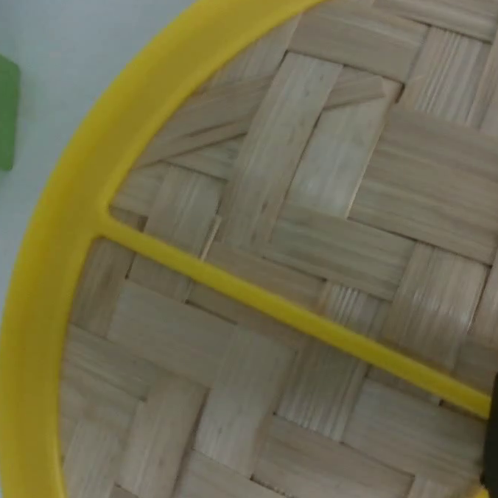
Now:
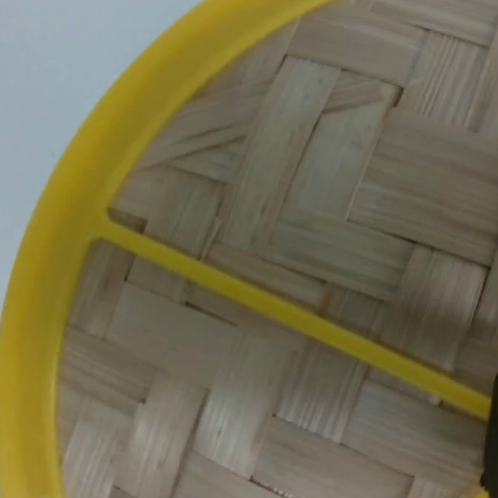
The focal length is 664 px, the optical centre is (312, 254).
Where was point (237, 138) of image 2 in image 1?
moved
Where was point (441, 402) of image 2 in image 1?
moved
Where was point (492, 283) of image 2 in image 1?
moved
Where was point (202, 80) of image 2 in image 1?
moved
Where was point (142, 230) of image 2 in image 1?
moved
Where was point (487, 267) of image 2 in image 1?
moved
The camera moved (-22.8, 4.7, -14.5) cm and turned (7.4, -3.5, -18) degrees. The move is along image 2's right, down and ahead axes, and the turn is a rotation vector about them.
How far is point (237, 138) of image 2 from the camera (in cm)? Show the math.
In image 1: it moved, so can't triangulate
Depth ≈ 13.6 cm
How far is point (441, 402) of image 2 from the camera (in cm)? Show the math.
In image 1: it moved, so can't triangulate
Depth ≈ 12.6 cm
